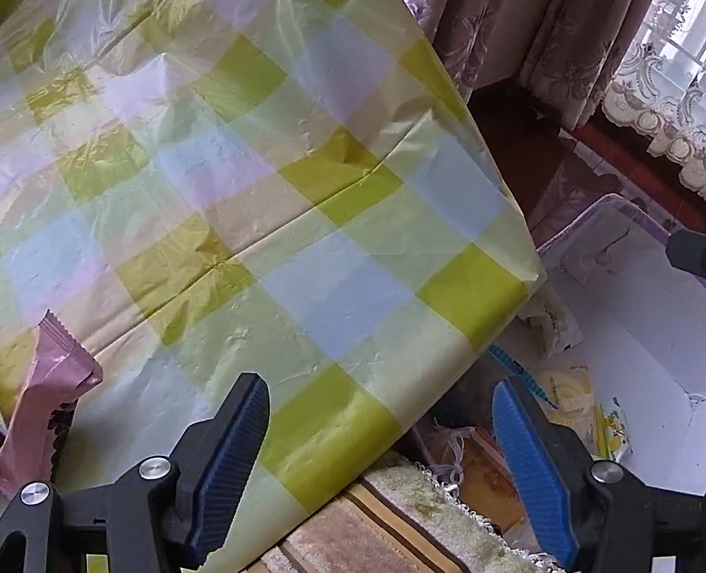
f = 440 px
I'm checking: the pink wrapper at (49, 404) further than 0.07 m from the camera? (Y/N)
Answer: Y.
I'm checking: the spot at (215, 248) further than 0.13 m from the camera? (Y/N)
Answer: Y.
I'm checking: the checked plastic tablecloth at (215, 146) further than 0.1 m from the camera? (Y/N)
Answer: Y.
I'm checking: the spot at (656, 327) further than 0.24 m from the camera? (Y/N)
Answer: Y.
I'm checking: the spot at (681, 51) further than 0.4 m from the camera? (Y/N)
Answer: Y.
